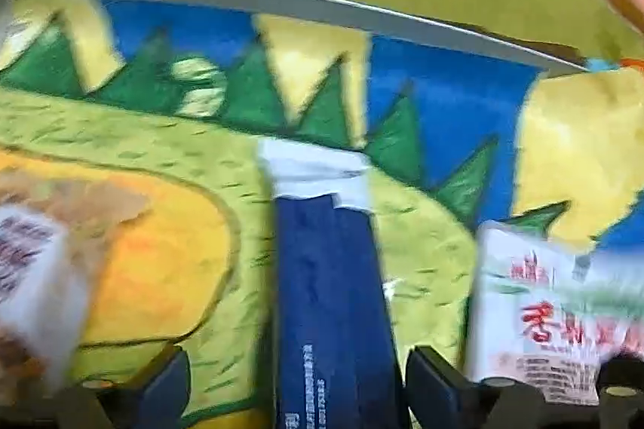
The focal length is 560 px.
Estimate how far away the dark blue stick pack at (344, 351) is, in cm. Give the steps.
True span: about 3.6 cm
Opposite edges: (277, 351), (395, 352)
Span in pixels = sqrt((395 - 277)^2 + (352 - 351)^2) = 118 px
Depth = focal length * true span / span in pixels = 560 * 3.6 / 118 = 17.1 cm
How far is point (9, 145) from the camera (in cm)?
19.6
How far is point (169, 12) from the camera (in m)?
0.24
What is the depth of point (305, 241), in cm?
18.6
